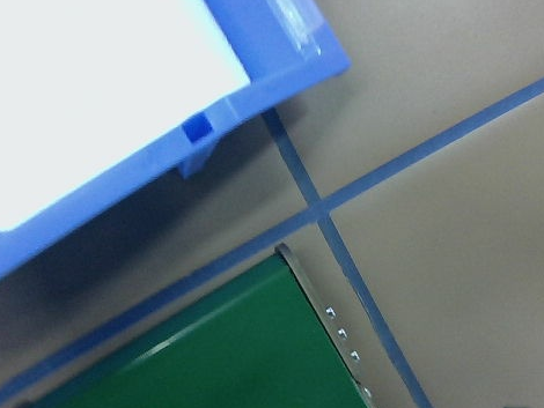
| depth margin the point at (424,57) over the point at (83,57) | 7 centimetres. |
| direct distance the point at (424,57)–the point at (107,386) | 28 centimetres. |
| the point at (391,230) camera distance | 36 centimetres. |
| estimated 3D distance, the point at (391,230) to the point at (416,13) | 15 centimetres. |
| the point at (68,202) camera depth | 20 centimetres. |
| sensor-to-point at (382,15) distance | 36 centimetres. |
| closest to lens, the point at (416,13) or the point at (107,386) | The point at (107,386). |
